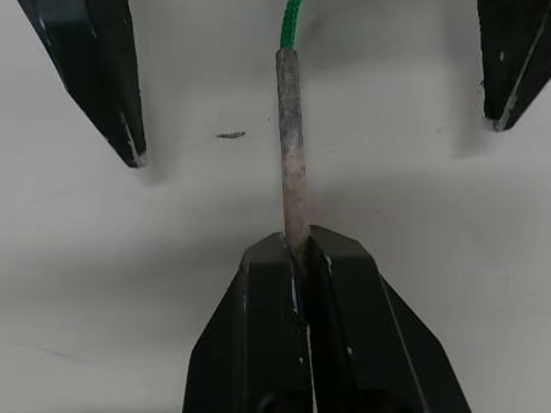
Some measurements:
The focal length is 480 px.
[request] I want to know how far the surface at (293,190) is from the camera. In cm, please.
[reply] 9.9
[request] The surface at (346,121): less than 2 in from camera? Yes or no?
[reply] no
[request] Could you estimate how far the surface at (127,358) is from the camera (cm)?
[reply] 10.2
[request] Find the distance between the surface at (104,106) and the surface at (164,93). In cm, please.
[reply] 2.5
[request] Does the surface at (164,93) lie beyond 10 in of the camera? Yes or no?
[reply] no
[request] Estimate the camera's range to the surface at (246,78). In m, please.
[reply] 0.106
